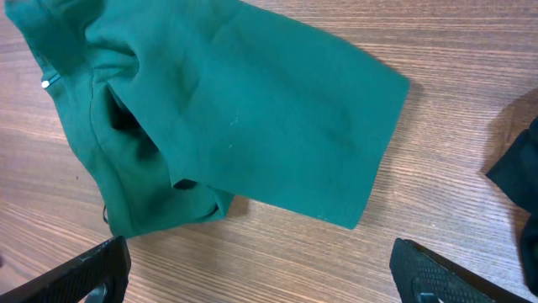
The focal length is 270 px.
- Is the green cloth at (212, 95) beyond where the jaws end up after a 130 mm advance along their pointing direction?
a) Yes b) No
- a
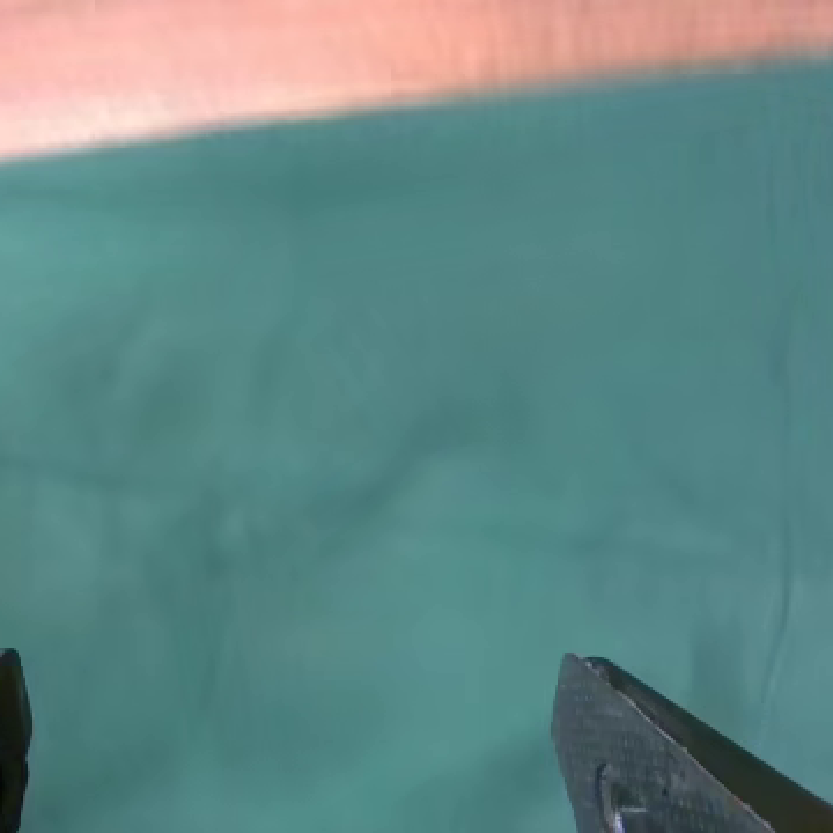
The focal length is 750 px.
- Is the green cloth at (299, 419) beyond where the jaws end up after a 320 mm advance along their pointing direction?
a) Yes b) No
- b
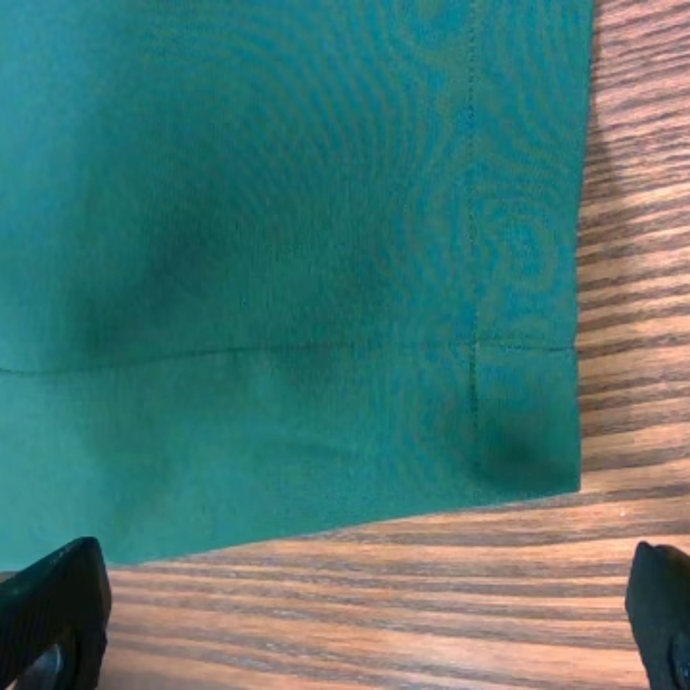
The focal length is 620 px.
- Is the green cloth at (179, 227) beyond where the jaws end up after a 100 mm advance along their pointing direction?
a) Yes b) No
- b
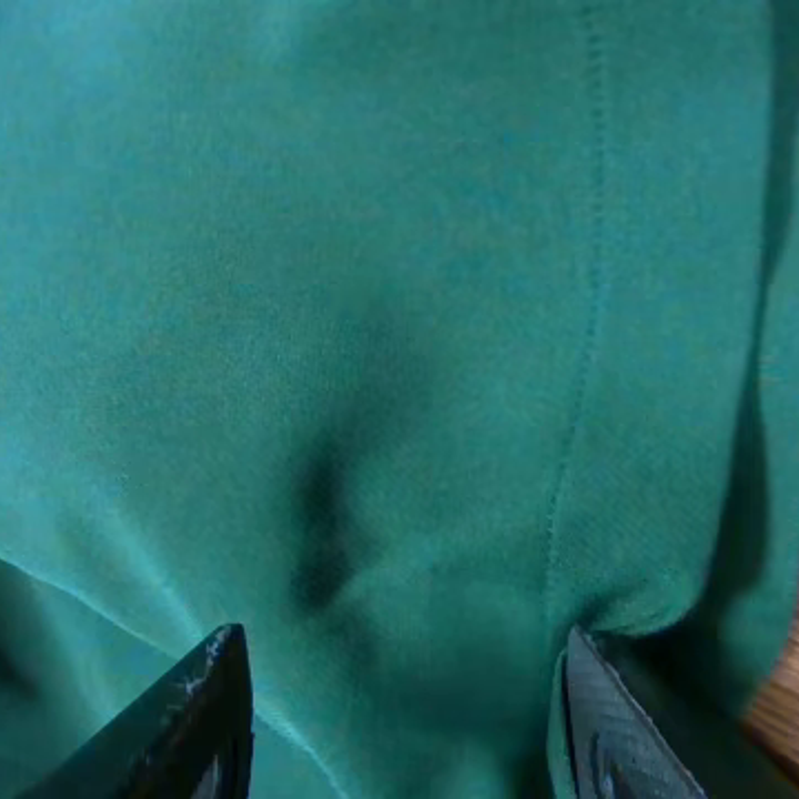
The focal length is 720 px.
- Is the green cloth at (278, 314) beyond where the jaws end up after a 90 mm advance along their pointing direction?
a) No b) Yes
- a
